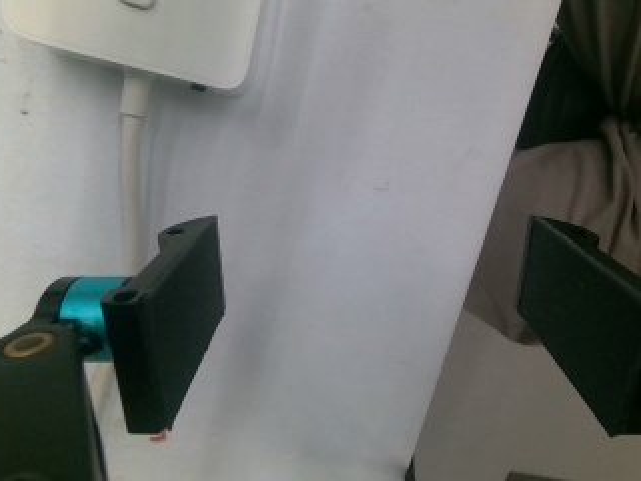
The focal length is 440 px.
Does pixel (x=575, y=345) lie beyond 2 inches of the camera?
yes
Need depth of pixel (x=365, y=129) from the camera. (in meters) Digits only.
0.205
